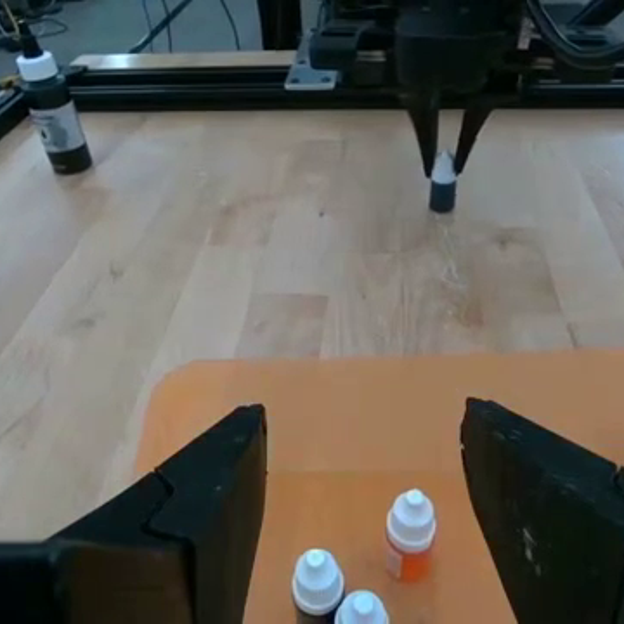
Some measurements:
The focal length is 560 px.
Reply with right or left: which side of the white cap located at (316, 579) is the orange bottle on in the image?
right
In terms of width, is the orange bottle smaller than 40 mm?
yes
